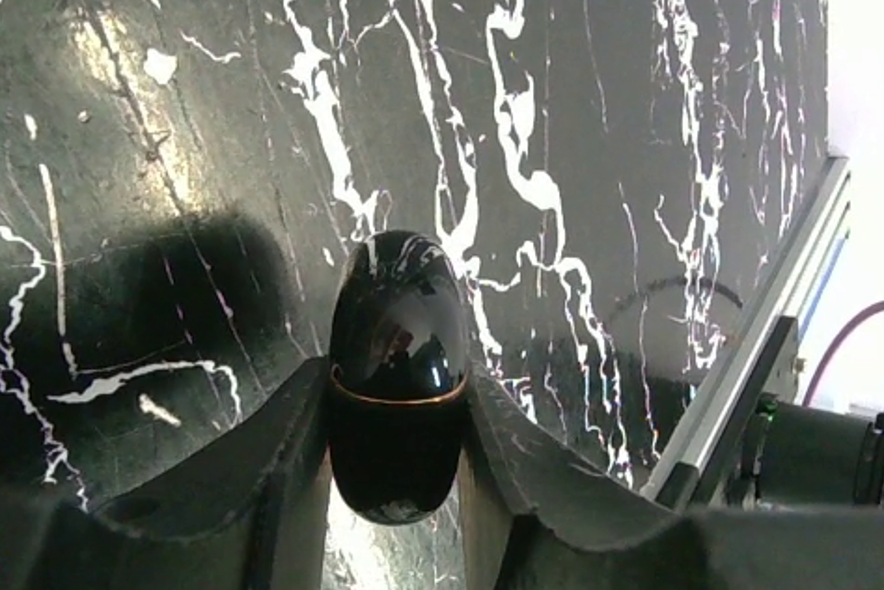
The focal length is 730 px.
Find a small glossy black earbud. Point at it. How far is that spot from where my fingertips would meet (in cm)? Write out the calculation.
Where the fingertips would meet: at (392, 374), depth ≈ 14.9 cm
Small glossy black earbud: at (401, 333), depth ≈ 11.6 cm
Ahead = object depth - fingertip depth = 11.6 - 14.9 = -3.3 cm
Right of the fingertips ≈ 0.2 cm
Down from the fingertips ≈ -1.1 cm
Total distance = √(ahead² + right² + down²) = √((-3.3)² + 0.2² + (-1.1)²) = 3.5 cm
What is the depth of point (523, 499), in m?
0.079
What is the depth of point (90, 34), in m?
0.122
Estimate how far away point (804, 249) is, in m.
0.535
